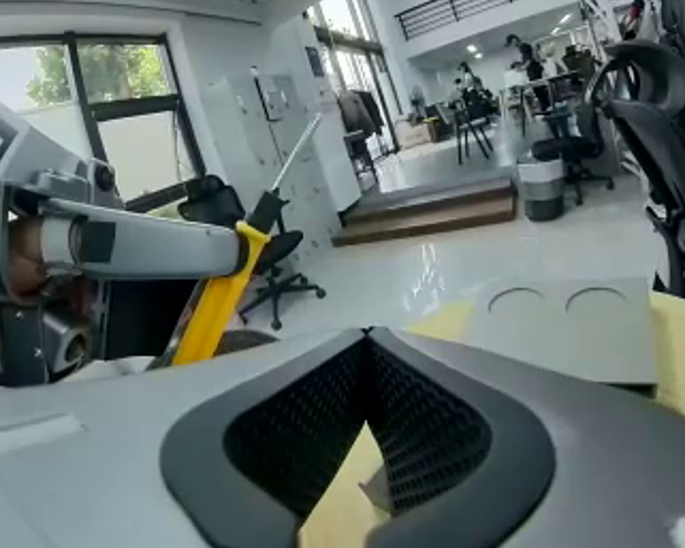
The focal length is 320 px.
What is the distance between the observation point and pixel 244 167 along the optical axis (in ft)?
8.646

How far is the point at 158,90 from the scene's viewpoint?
2.543 metres

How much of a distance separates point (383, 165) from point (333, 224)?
6.316 ft

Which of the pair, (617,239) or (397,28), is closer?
(617,239)

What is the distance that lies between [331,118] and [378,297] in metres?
2.536

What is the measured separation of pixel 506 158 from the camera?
3.215 m

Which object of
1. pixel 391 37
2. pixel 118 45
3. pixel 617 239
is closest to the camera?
pixel 617 239

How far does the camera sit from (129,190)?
244.7cm

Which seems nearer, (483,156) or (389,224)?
(389,224)

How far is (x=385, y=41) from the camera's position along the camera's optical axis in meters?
3.967

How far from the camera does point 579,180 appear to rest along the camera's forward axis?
7.436 ft

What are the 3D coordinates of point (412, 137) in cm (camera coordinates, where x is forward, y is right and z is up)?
(454.9, 108.2, 206.9)

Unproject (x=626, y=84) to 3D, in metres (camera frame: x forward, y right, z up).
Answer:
(0.477, 0.645, 0.383)

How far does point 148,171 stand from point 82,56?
45.39 inches

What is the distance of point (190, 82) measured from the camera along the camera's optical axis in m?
2.472

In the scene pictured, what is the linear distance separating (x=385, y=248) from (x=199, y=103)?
84.96 inches

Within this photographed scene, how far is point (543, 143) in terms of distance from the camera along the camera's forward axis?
89.02 inches
